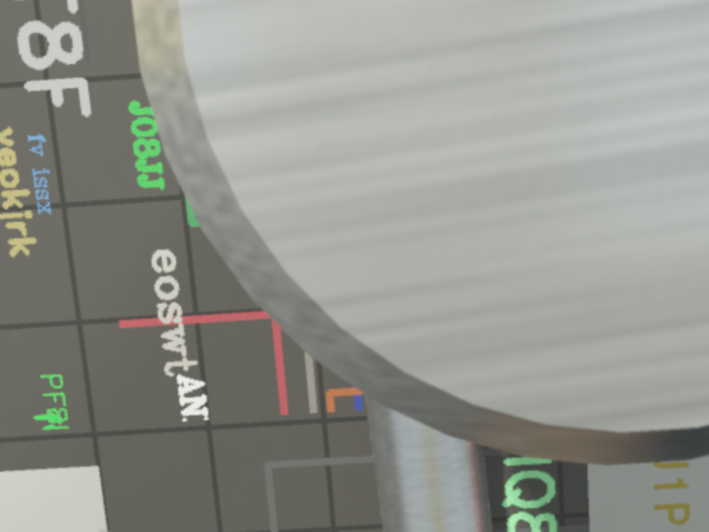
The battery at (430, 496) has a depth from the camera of 6.8 inches.
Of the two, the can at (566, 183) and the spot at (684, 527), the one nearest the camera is the can at (566, 183).
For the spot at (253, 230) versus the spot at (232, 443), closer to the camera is the spot at (253, 230).
